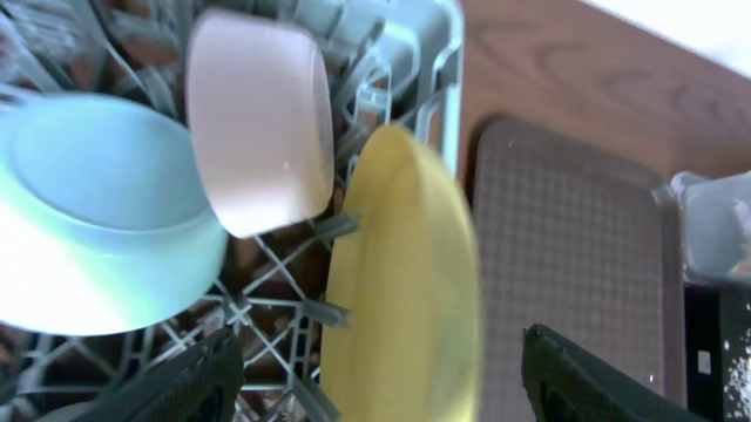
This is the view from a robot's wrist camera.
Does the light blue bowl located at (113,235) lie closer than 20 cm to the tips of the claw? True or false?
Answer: true
